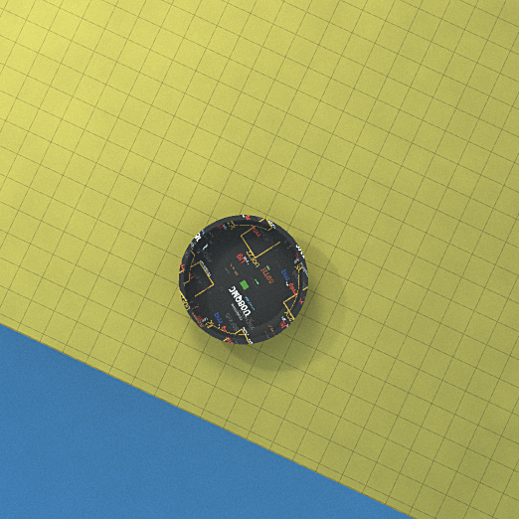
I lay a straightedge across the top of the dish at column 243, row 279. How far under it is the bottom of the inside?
23 mm
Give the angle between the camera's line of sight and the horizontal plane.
87°
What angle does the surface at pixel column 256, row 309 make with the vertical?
90°
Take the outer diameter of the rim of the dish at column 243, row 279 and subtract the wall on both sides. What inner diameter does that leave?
129 mm
